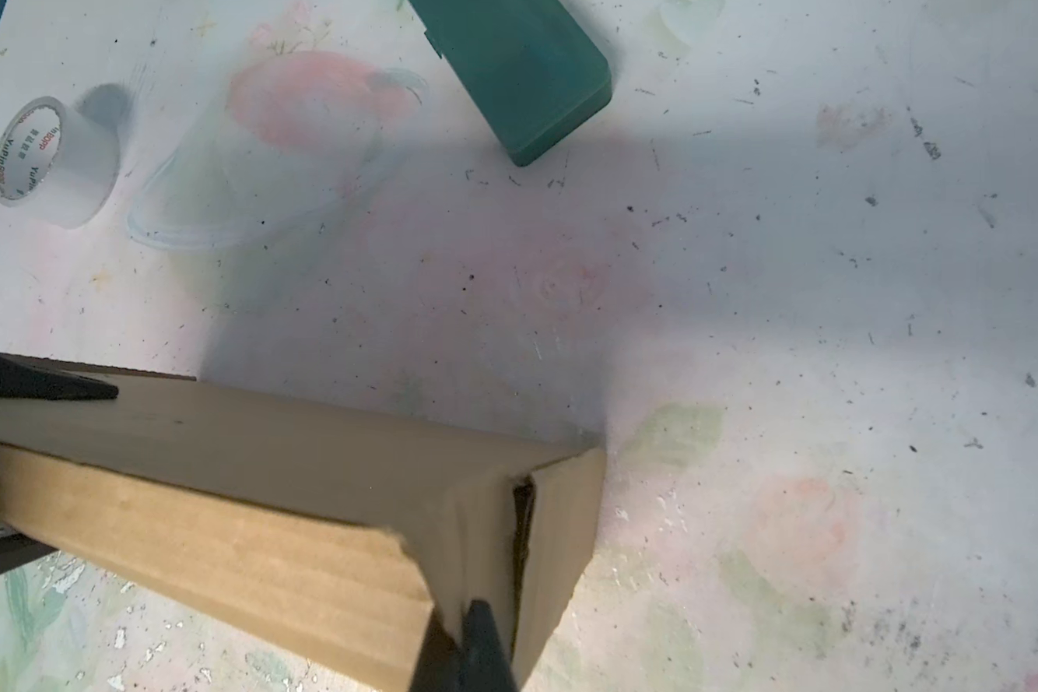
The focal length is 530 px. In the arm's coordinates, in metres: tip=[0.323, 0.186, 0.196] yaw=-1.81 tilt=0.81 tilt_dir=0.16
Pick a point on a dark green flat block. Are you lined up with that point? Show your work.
Dark green flat block: pixel (492, 12)
Where the gripper would land if lowered straight down: (449, 629)
Offset right in the image ≈ -0.035 m, ignoring height (the point only appears right of the landing spot because of the viewpoint)
Offset up in the image ≈ 0.281 m
Image right, in the arm's axes = (cos(yaw), sin(yaw)) = (cos(-1.81), sin(-1.81)) = (-0.237, -0.972)
Image up, in the arm's axes = (-sin(yaw), cos(yaw)) = (0.972, -0.237)
Move = offset right × image right + offset up × image up = -0.035 × (-0.237, -0.972) + 0.281 × (0.972, -0.237) = (0.281, -0.033) m
New position = tip + move = (0.323, 0.186) + (0.281, -0.033) = (0.604, 0.153) m
Length of the move = √(0.281² + (-0.033)²) = 0.283 m
Lined up (within 0.02 m)? 0.283 ≥ 0.02, so no
